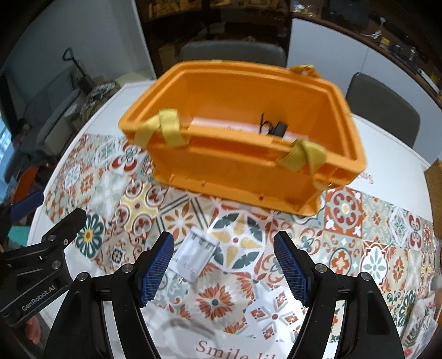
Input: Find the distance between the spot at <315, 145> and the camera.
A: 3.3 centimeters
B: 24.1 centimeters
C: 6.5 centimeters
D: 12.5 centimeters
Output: D
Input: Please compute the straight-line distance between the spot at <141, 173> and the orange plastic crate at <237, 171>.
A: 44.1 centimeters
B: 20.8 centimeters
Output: B
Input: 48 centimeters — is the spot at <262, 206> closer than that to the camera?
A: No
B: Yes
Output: B
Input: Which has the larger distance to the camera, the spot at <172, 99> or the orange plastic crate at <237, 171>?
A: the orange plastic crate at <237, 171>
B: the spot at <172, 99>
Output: B
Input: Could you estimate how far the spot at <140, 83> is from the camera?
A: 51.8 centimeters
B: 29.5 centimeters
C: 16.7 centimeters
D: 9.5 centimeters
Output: A
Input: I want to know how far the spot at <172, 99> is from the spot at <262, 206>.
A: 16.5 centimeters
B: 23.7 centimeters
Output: B
